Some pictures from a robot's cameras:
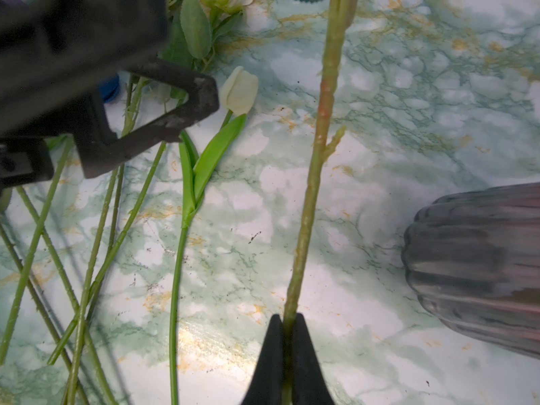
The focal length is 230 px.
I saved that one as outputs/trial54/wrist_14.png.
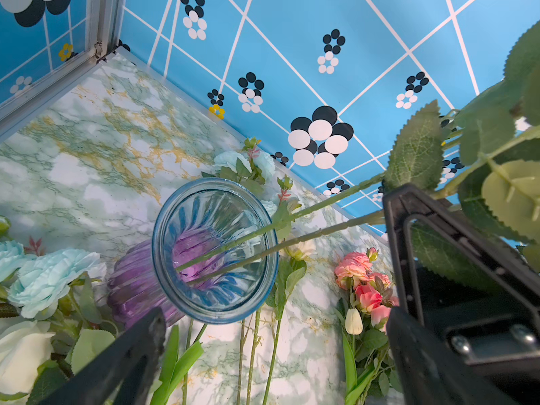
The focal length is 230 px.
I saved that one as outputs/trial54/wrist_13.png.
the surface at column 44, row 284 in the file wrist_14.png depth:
245 mm
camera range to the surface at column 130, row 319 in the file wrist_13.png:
266 mm
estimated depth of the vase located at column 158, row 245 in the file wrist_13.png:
146 mm
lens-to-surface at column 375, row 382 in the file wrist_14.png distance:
189 mm
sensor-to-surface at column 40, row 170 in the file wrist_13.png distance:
293 mm
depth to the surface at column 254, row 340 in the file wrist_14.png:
208 mm
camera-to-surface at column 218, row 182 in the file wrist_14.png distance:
241 mm
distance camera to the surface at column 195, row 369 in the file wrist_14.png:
210 mm
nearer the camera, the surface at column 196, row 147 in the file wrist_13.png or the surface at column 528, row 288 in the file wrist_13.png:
the surface at column 528, row 288 in the file wrist_13.png
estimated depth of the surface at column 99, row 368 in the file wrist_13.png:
65 mm
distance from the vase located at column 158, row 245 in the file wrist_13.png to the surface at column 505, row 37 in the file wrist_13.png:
550 mm
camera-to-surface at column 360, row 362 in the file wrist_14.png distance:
193 mm
